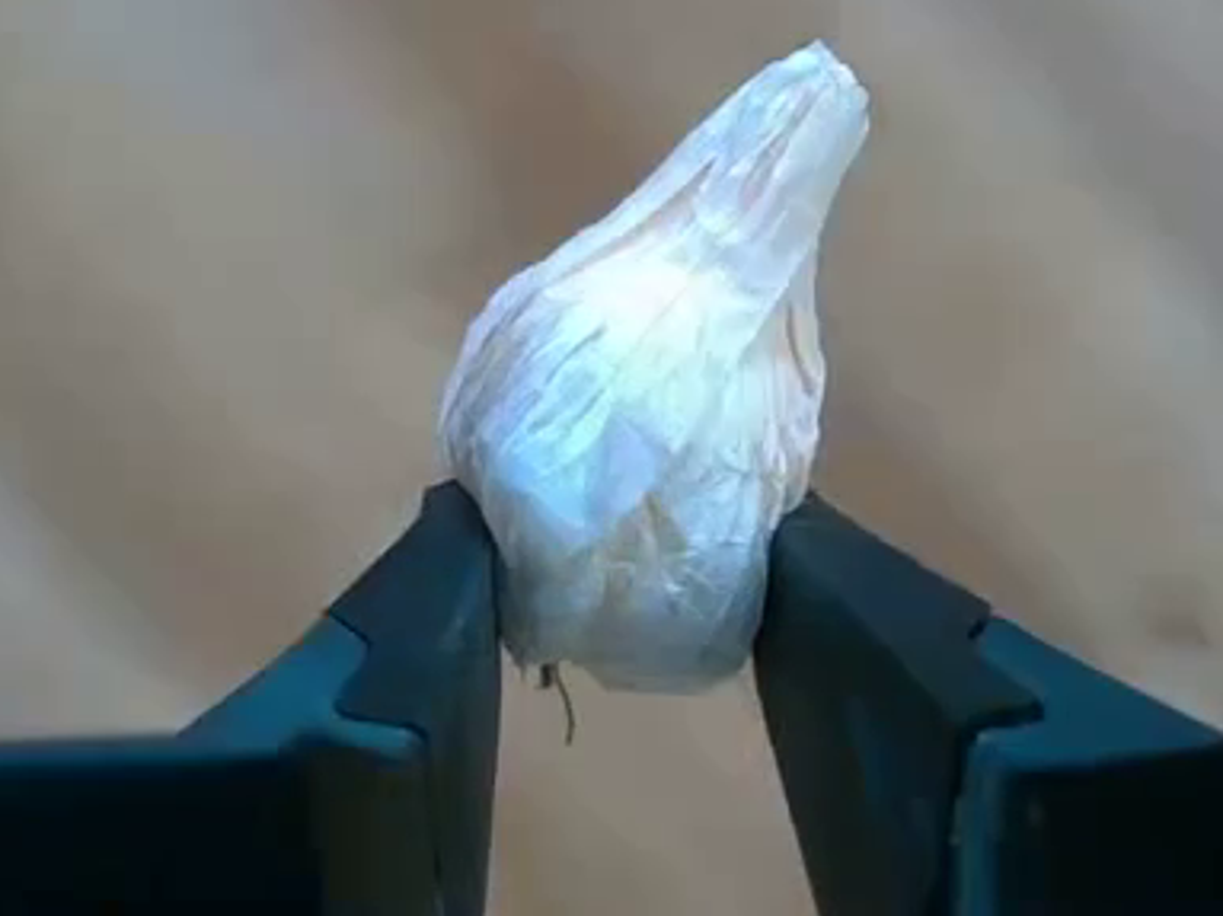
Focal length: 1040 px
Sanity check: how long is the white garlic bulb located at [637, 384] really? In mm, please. Roughly 54 millimetres
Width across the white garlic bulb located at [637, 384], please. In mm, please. Roughly 35 millimetres
